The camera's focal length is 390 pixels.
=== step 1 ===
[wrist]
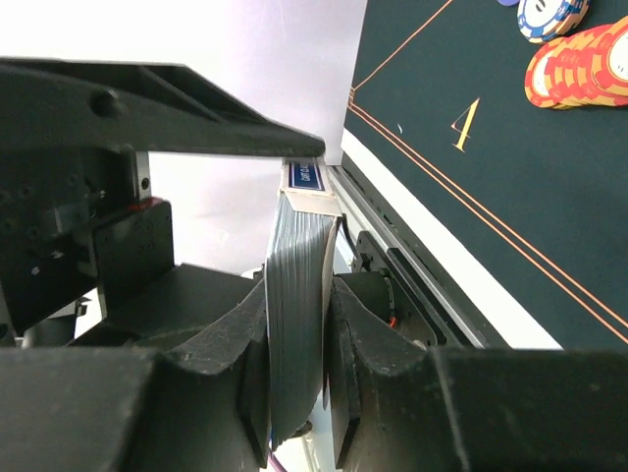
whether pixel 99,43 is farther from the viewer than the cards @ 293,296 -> yes
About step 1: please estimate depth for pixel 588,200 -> roughly 0.224 metres
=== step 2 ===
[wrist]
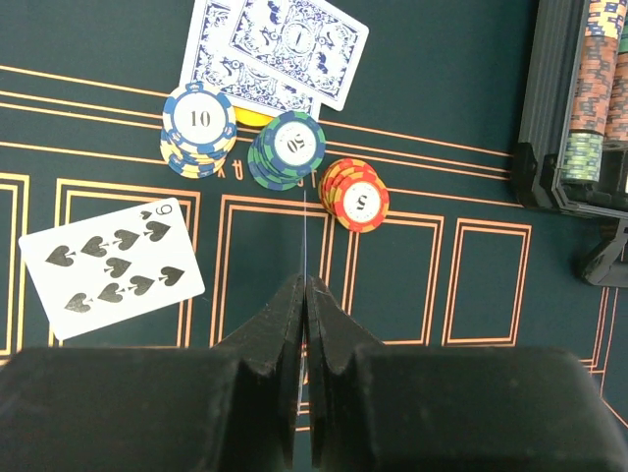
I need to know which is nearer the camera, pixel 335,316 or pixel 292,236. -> pixel 335,316
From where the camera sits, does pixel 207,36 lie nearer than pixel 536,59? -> yes
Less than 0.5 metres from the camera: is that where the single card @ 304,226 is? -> yes
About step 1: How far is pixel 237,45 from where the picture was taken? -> roughly 0.529 metres
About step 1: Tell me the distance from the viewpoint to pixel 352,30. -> roughly 0.549 metres
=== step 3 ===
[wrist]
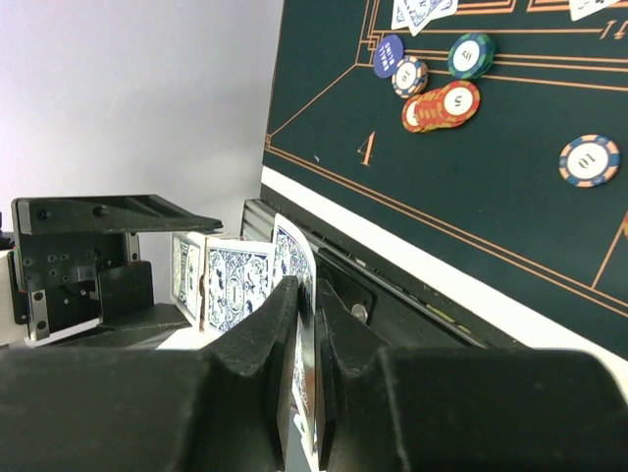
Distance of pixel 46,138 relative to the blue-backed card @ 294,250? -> roughly 0.586 metres
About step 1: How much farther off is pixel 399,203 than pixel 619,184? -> roughly 0.231 metres
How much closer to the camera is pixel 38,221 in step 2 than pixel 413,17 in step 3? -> 0.217 metres
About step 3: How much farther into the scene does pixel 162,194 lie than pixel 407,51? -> roughly 0.252 metres
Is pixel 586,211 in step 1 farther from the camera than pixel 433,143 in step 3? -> no
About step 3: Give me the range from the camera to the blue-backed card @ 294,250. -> roughly 0.148 metres
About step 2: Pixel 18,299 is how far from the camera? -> roughly 0.215 metres
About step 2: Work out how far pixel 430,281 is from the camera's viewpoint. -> roughly 0.303 metres
